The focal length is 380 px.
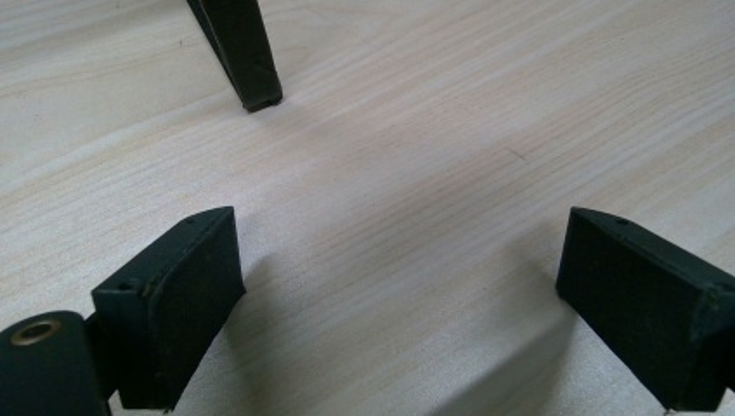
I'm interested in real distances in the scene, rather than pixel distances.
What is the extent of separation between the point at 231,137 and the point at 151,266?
7.6 centimetres

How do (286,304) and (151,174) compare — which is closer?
(286,304)

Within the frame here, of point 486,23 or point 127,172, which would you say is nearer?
point 127,172

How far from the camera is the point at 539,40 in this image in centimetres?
15.9

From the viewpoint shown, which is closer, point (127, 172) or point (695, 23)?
point (127, 172)

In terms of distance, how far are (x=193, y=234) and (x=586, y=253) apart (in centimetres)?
8.5

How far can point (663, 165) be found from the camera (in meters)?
0.128

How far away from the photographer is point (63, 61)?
5.86 inches

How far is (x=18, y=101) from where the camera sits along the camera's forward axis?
0.139 meters

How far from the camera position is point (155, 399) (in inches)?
2.50

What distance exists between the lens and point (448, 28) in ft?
0.530

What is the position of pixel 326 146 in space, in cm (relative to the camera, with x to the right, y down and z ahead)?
(-1.4, -2.1, 13.0)

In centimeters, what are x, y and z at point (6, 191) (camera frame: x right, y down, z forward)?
(-11.6, -0.5, 12.0)

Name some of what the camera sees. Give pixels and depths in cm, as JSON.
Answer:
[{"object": "black shelf leg", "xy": [241, 56], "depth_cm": 11.4}]

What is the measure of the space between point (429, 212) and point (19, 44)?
17.9cm

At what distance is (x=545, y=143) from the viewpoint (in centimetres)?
13.3

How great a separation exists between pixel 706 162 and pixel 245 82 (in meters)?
0.157

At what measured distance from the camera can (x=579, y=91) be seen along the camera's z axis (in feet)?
0.476
